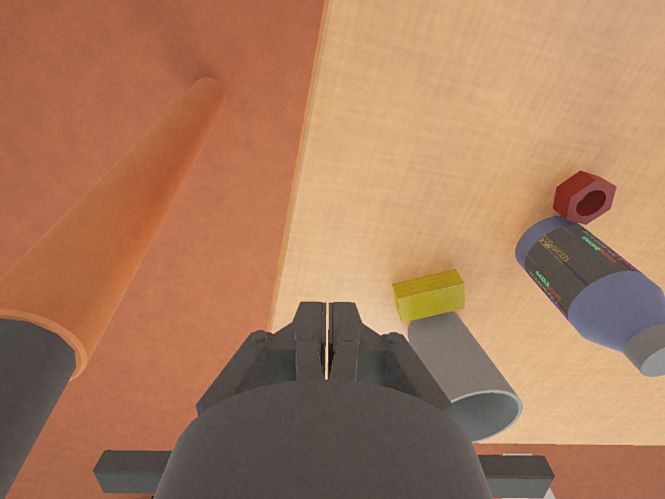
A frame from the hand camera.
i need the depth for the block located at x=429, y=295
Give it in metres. roughly 0.292 metres
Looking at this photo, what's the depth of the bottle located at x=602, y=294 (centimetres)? roughly 22.3 centimetres
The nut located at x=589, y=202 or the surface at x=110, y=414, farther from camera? the surface at x=110, y=414
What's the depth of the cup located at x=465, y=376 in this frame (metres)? roughly 0.262 metres
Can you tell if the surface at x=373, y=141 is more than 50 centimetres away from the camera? no
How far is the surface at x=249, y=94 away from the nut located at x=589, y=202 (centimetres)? roughly 92.3 centimetres
